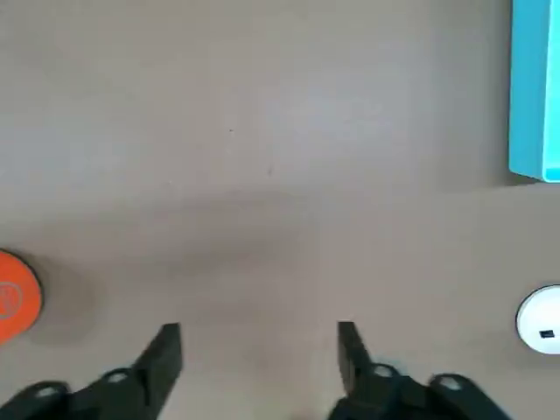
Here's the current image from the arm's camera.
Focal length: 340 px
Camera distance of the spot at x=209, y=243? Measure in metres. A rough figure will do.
Looks like 0.66 m.
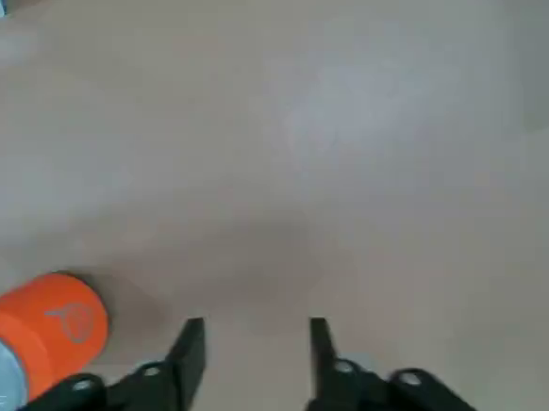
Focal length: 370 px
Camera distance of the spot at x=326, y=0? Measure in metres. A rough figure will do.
Looks like 0.60 m.
